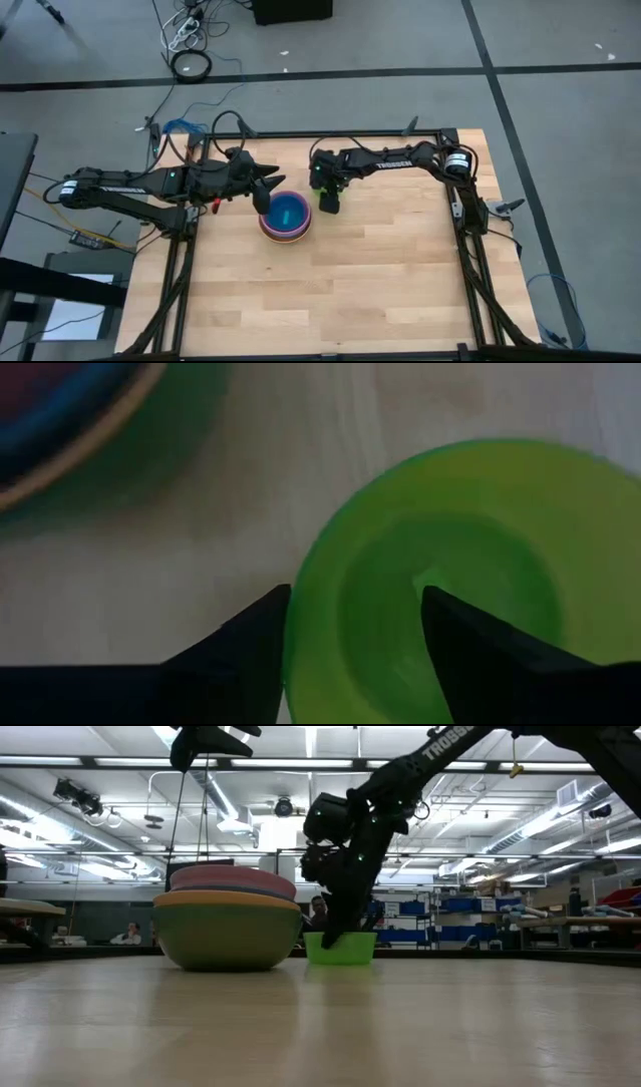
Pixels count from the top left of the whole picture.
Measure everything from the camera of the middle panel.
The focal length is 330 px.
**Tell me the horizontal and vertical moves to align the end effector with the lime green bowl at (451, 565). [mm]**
right: 41mm and up: 2mm

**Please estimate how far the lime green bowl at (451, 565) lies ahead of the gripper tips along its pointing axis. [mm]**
24mm

